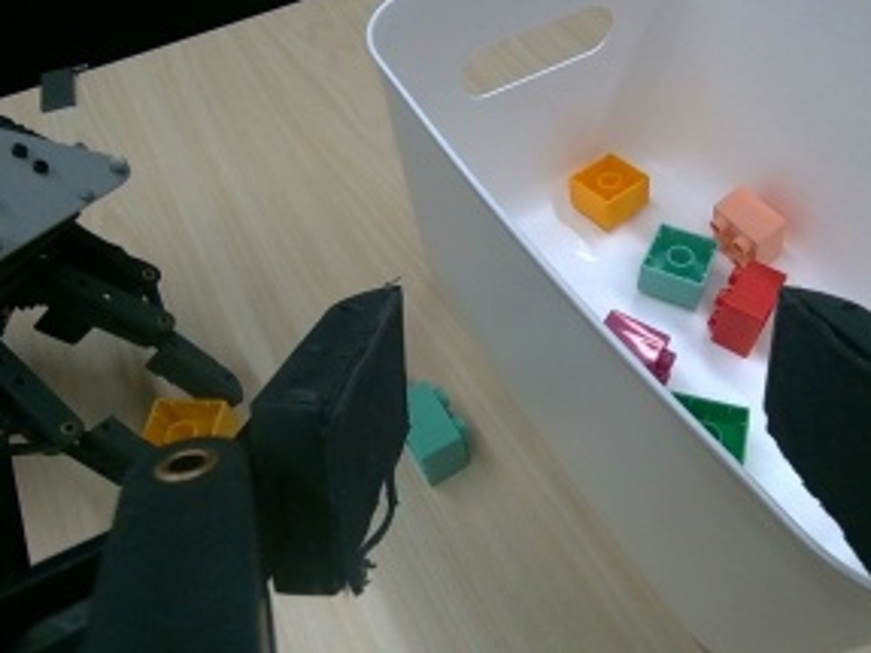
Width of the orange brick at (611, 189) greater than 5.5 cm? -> Nope.
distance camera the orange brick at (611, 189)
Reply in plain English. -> The orange brick at (611, 189) sits about 35.5 cm away.
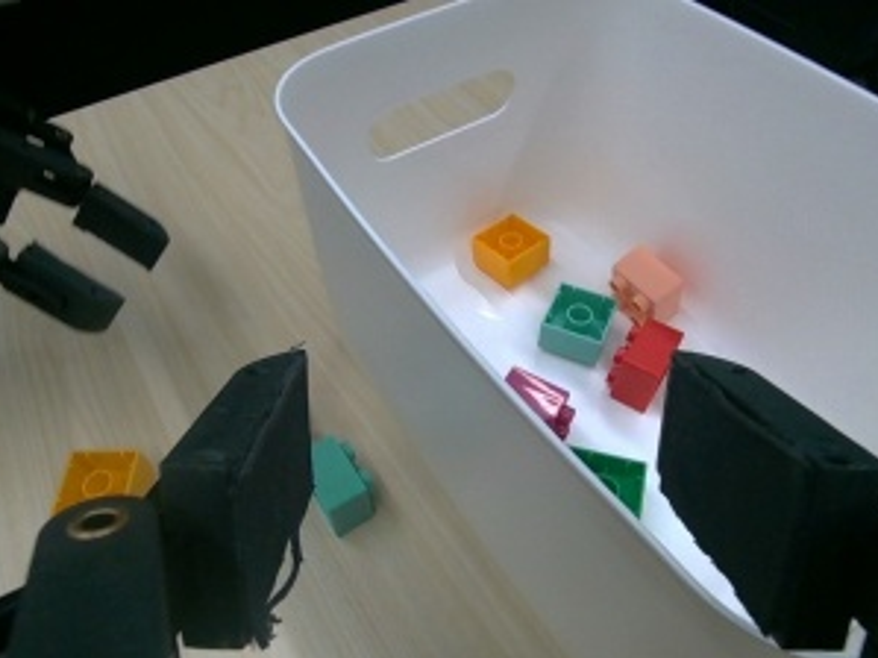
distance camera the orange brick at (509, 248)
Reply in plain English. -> The orange brick at (509, 248) sits about 35.4 cm away.
